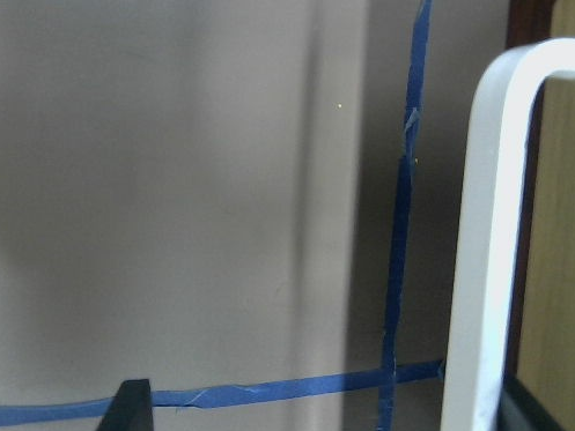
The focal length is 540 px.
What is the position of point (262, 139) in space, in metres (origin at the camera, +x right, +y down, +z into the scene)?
(-0.012, -0.037, 0.258)

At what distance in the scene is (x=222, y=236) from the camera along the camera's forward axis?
0.26 metres

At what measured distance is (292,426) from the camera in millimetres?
286

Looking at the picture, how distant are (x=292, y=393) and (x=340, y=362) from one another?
0.103ft

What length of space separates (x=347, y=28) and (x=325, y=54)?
0.02 meters

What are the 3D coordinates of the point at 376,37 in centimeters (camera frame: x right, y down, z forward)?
(4.6, -9.2, 27.7)

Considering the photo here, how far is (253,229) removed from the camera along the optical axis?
262 mm

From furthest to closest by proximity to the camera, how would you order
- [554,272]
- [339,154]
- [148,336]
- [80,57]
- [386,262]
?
[386,262], [339,154], [148,336], [80,57], [554,272]

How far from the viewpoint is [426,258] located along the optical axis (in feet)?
1.01

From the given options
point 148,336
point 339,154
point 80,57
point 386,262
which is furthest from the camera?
point 386,262

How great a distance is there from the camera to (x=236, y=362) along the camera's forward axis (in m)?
0.27

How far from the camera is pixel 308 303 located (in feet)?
0.92

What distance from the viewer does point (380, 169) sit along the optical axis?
0.29 m

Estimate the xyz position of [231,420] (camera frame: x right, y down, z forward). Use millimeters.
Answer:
(-28, 102, 271)

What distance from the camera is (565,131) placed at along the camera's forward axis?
15.0cm

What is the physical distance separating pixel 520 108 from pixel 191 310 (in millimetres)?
178

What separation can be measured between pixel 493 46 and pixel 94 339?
0.27 metres

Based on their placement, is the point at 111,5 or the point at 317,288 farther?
the point at 317,288

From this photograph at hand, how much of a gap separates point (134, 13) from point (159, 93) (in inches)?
1.38

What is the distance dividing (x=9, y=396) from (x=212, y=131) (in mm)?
144

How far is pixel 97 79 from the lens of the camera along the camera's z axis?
22.3cm

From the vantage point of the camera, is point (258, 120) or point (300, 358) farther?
point (300, 358)
